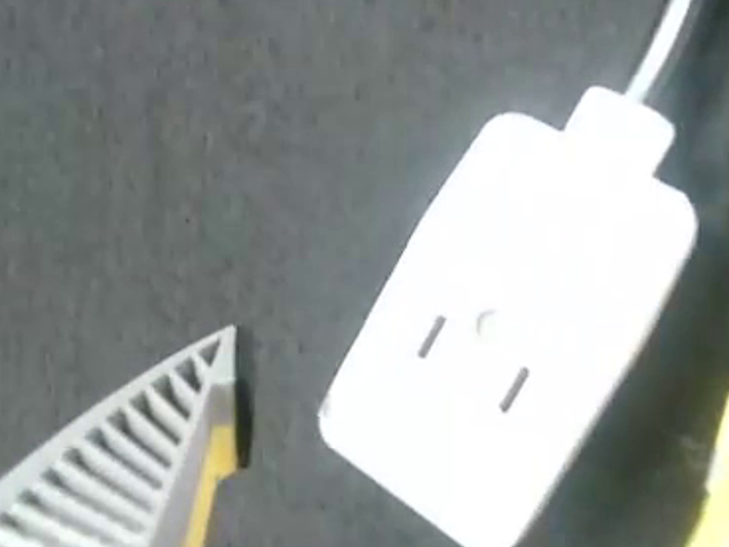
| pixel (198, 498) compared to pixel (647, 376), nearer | Pixel (198, 498) |
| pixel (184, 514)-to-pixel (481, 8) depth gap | 4.3 centimeters |
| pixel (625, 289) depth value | 11.6 centimeters |
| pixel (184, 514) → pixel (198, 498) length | 0.5 centimeters |
